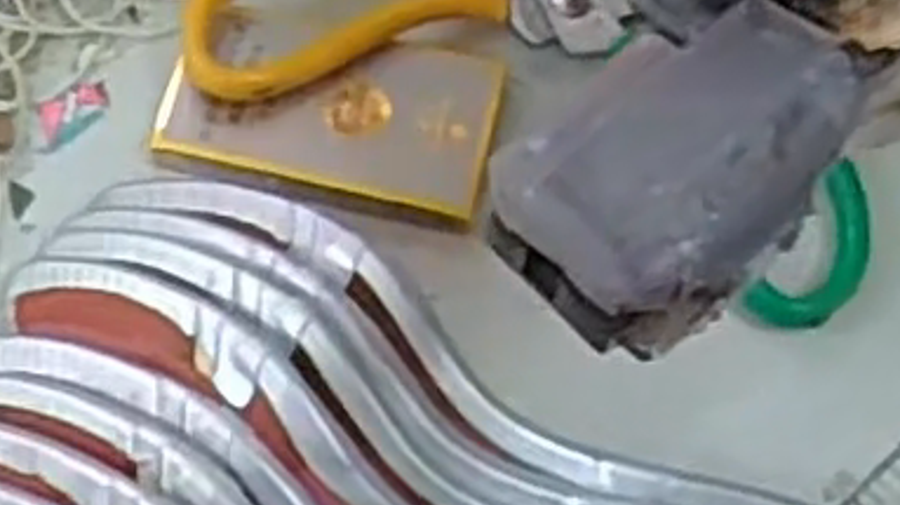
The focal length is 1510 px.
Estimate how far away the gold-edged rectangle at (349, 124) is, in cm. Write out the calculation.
Opposite edges: (174, 66), (493, 144)
Physical size ~ 10.1 cm
Size in pixels = sqrt((493 - 174)**2 + (144 - 66)**2) = 328 px
Depth = focal length * physical size / size in pixels = 1510 * 10.1 / 328 = 46.5 cm
